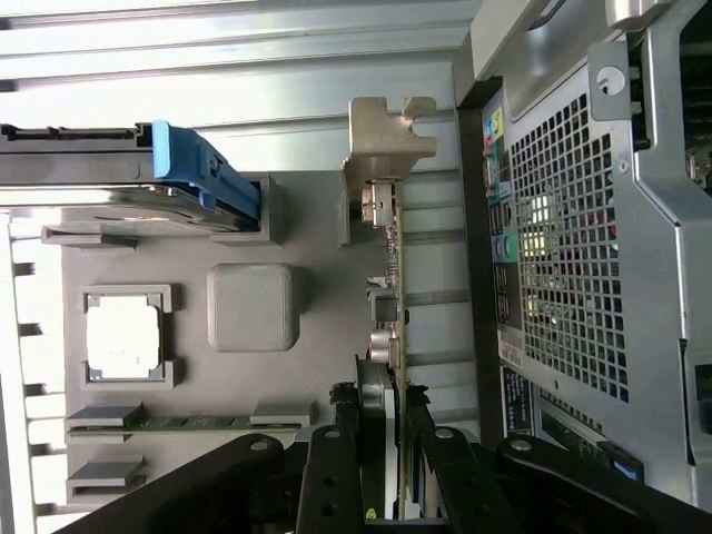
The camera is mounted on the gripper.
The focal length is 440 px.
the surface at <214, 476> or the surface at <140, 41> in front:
The surface at <214, 476>
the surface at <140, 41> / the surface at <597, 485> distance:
34 cm
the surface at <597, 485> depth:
8 cm
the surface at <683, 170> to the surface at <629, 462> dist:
10 cm
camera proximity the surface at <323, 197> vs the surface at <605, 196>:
The surface at <605, 196>
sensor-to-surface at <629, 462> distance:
15 cm
